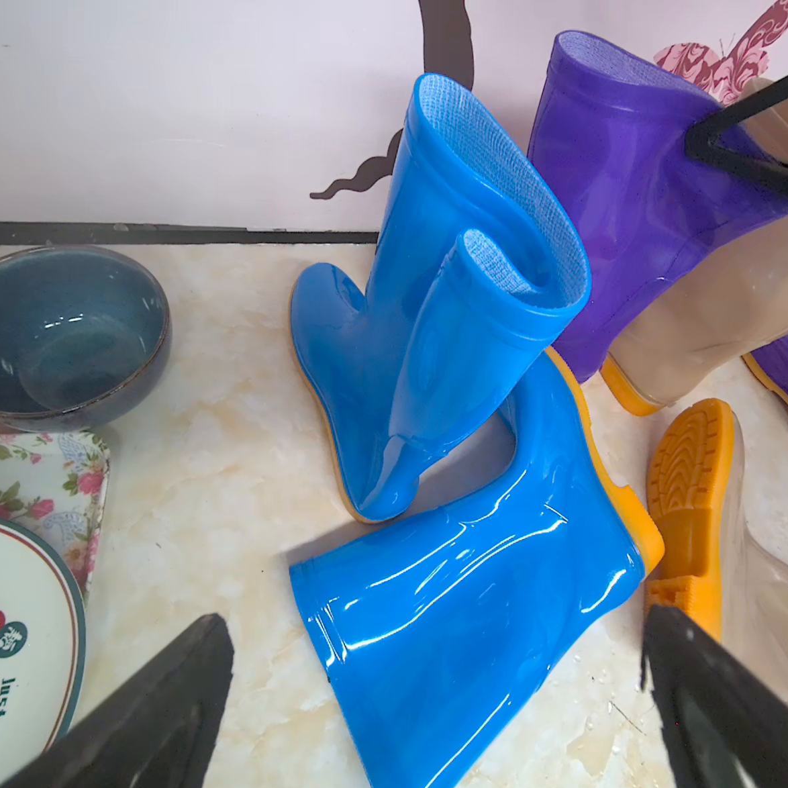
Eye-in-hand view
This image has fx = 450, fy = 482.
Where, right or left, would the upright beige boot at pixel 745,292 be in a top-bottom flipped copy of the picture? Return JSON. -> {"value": "right"}
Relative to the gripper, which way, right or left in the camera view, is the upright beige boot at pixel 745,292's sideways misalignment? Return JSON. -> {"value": "right"}
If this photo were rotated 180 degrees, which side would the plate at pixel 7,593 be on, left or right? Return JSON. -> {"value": "right"}
